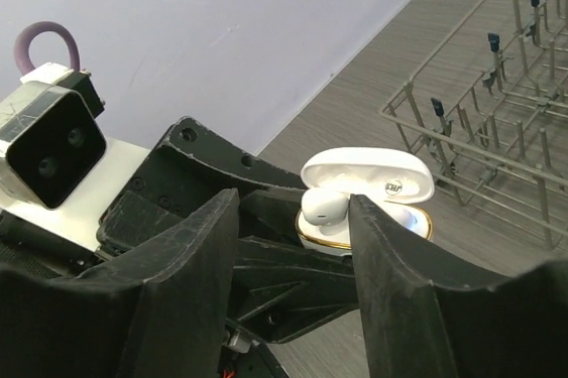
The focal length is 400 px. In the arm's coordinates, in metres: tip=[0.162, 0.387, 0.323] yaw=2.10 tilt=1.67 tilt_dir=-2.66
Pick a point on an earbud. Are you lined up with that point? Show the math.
Earbud: pixel (325, 207)
Spot straight below the gripper: (303, 217)
Error right in the image: about 0.009 m
Error up in the image: about 0.000 m
Image right, in the arm's axes = (cos(yaw), sin(yaw)) = (cos(2.10), sin(2.10)) = (-0.505, 0.863)
Image up, in the arm's axes = (-sin(yaw), cos(yaw)) = (-0.863, -0.505)
Move = error right * image right + error up * image up = 0.009 * (-0.505, 0.863) + 0.000 * (-0.863, -0.505) = (-0.005, 0.008) m
Target = tip + move = (0.162, 0.387) + (-0.005, 0.008) = (0.157, 0.395) m
Distance to move = sqrt((-0.005)^2 + 0.008^2) = 0.009 m
Lined up (within 0.02 m)? 0.009 < 0.02, so yes
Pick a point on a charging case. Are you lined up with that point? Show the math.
Charging case: pixel (390, 176)
Spot straight below the gripper: (303, 217)
Error right in the image: about 0.036 m
Error up in the image: about 0.009 m
Image right, in the arm's axes = (cos(yaw), sin(yaw)) = (cos(2.10), sin(2.10)) = (-0.505, 0.863)
Image up, in the arm's axes = (-sin(yaw), cos(yaw)) = (-0.863, -0.505)
Move = error right * image right + error up * image up = 0.036 * (-0.505, 0.863) + 0.009 * (-0.863, -0.505) = (-0.026, 0.027) m
Target = tip + move = (0.162, 0.387) + (-0.026, 0.027) = (0.136, 0.414) m
Distance to move = sqrt((-0.026)^2 + 0.027^2) = 0.037 m
Lined up (within 0.02 m)? 0.037 >= 0.02, so no
